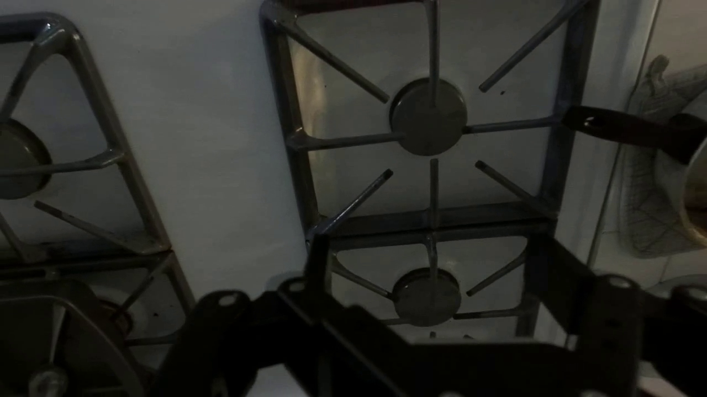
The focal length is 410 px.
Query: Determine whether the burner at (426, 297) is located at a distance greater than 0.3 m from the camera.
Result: yes
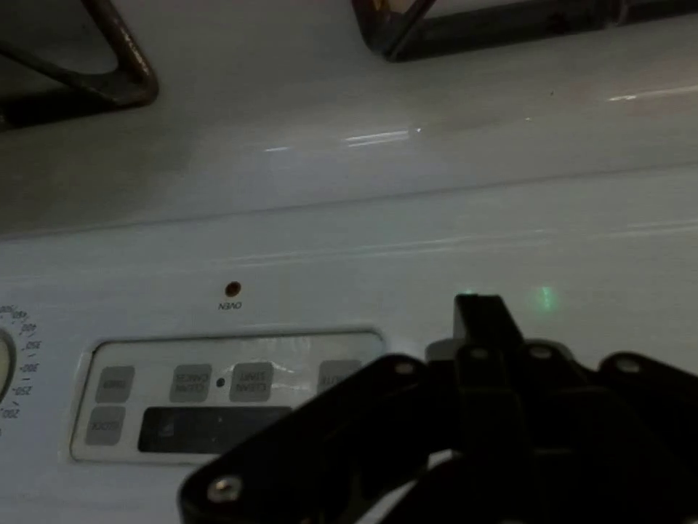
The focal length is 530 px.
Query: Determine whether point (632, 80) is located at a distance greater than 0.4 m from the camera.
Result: no
